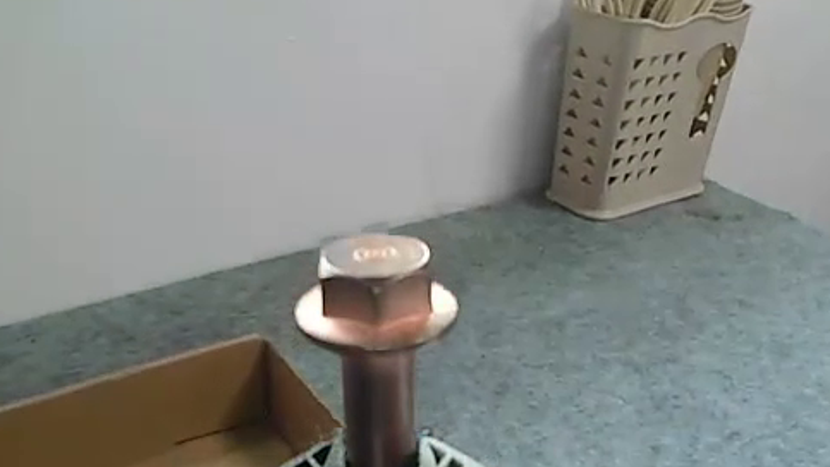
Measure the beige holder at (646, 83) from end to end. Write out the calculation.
Actual size ≈ 15.6 cm
Endpoints: (635, 211), (659, 22)
Size in pixels = √((659 − 635)² + (211 − 22)²) = 191 px
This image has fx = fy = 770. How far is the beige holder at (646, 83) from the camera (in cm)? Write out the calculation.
Distance from the camera = focal length × actual size / size in pixels = 770 × 15.6 / 191 = 62.9 cm
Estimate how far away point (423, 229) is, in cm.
61.9
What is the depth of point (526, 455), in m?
0.400
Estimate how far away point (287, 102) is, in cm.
50.8
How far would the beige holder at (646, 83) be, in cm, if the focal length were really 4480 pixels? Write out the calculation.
Distance from the camera = focal length × actual size / size in pixels = 4480 × 15.6 / 191 = 365.9 cm
